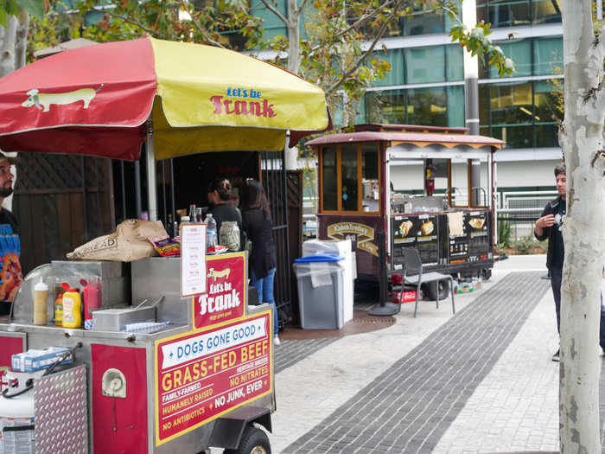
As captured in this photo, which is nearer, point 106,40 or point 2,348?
point 2,348

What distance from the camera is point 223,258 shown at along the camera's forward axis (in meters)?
4.52

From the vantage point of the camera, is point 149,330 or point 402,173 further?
point 402,173

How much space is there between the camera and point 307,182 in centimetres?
2366

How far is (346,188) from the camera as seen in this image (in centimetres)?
1259

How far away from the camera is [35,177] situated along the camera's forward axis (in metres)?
8.00

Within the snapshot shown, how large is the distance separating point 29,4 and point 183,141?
2.56m

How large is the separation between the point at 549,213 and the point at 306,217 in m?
13.4

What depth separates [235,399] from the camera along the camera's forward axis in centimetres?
463

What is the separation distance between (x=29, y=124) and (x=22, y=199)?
395cm

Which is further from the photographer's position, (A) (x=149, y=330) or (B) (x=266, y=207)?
(B) (x=266, y=207)

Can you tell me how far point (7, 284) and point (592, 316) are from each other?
4.34 metres

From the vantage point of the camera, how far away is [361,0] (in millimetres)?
16766

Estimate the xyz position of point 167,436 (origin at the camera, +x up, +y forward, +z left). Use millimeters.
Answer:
(-1166, 4008, 754)

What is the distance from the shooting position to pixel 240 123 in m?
4.68

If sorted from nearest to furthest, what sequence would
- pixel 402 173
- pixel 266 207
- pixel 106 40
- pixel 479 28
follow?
1. pixel 266 207
2. pixel 479 28
3. pixel 106 40
4. pixel 402 173

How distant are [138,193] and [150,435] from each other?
4.37 metres

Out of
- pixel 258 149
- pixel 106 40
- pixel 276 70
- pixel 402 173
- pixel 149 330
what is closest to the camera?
pixel 149 330

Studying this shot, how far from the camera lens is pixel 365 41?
67.4ft

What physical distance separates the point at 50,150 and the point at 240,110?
2.18 metres

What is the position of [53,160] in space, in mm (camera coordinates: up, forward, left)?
(725, 7836, 2718)

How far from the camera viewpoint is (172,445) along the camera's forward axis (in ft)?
13.3

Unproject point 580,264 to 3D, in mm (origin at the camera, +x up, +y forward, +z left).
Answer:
(-208, 4023, -1555)
